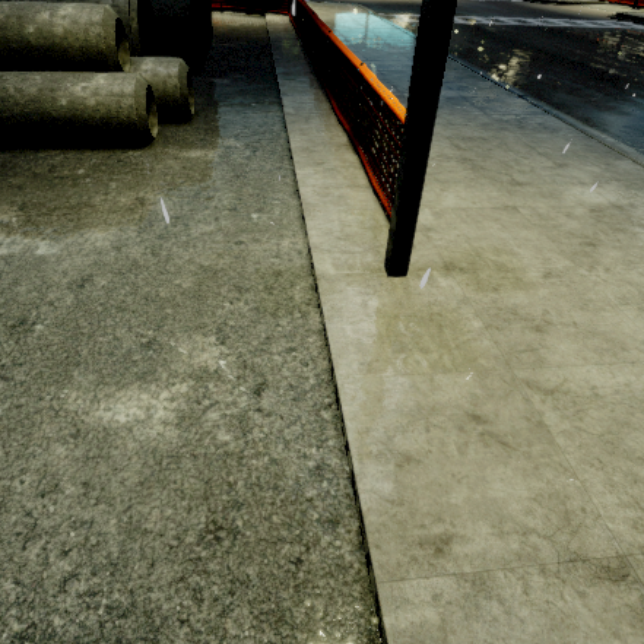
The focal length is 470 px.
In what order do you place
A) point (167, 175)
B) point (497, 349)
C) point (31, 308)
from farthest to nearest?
point (167, 175)
point (31, 308)
point (497, 349)

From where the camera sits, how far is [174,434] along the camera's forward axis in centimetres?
300

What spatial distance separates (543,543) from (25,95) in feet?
24.6

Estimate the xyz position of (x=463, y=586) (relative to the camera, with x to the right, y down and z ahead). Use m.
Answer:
(0.65, 1.20, 2.29)

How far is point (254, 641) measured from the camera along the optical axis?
2.22m

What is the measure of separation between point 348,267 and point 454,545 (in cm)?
247

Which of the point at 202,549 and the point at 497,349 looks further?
the point at 497,349

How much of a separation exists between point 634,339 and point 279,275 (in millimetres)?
2963

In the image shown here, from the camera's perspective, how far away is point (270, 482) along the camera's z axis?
9.16 feet

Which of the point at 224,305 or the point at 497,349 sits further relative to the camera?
the point at 224,305

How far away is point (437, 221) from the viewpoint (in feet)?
16.5

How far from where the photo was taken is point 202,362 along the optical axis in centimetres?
348

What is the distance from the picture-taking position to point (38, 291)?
13.2ft

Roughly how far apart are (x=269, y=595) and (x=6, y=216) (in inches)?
190

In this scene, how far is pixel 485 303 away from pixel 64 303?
3.55 meters

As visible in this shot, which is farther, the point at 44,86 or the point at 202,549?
the point at 44,86

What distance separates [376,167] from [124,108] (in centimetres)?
363

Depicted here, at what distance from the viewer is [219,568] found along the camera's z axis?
7.98ft

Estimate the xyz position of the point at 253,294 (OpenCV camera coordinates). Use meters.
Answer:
(-0.61, -0.26, 4.14)

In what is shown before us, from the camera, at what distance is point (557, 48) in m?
16.4

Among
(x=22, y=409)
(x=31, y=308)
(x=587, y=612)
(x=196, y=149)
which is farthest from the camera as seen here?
(x=196, y=149)

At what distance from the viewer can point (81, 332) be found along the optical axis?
12.0ft

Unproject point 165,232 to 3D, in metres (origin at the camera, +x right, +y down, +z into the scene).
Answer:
(-1.67, -0.96, 4.88)
